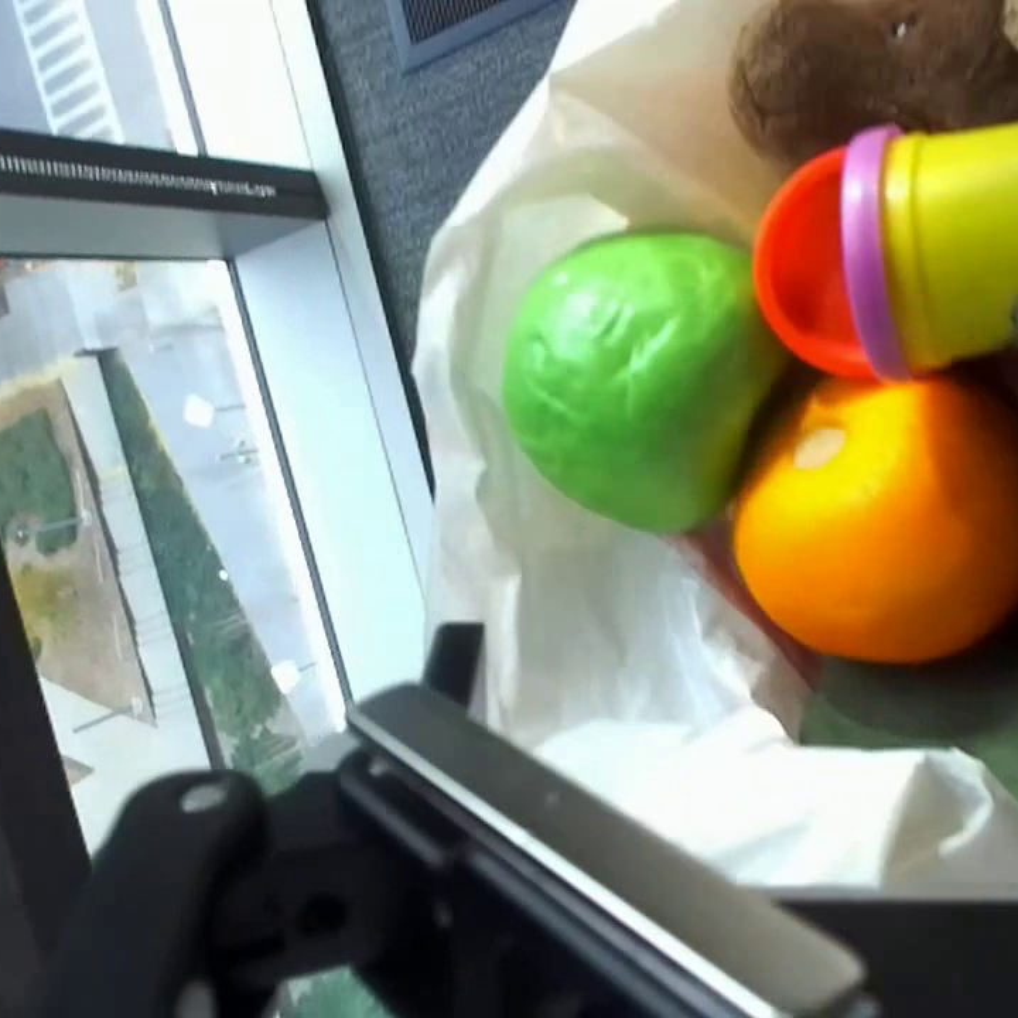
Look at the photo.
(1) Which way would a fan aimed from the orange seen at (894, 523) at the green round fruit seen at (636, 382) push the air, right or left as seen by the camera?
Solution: Left.
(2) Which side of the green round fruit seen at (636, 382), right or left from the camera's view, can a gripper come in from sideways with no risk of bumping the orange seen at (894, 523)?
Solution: Left.
